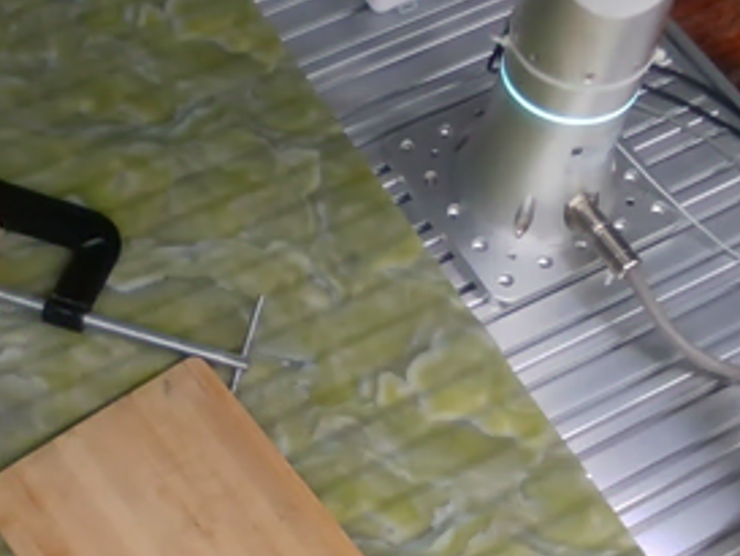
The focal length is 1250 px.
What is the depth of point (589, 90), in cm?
104.7
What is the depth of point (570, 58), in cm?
102.1
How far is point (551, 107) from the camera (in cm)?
107.3
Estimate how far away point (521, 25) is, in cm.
104.4
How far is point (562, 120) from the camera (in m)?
1.08
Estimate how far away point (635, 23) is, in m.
0.98
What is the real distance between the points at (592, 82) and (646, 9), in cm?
8.2
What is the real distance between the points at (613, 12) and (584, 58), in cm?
5.2
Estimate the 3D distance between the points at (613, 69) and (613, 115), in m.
0.07
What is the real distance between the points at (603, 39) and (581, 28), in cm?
2.0
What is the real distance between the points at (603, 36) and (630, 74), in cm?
6.4
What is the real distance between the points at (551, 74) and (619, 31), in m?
0.07
